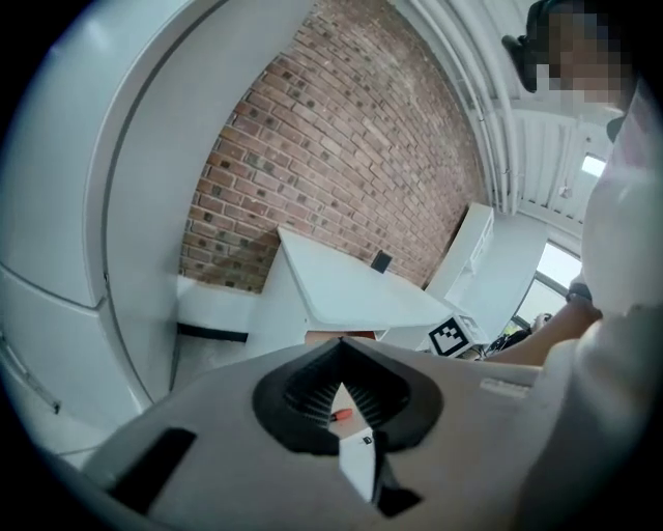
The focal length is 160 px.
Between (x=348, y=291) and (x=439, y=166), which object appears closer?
(x=348, y=291)

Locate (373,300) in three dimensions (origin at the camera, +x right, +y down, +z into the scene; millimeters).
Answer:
(113, 121, 487)

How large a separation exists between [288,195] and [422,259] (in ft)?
4.776

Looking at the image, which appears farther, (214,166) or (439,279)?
(439,279)

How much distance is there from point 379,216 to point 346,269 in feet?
1.787

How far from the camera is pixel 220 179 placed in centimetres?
52.8

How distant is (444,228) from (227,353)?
2.212 meters

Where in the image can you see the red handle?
(339, 417)

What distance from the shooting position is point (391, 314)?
44.7cm

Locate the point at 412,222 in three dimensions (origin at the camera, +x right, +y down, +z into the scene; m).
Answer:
(0.626, -0.339, 1.224)

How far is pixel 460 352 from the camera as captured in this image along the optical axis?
0.176 metres

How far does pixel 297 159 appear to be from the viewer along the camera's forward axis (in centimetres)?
64.5

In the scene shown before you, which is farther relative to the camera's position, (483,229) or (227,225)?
(483,229)

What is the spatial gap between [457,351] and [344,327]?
0.857 ft

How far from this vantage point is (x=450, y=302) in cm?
152.1

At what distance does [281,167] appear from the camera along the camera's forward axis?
0.630 m

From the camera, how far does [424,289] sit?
1911mm

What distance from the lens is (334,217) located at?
2.868 feet
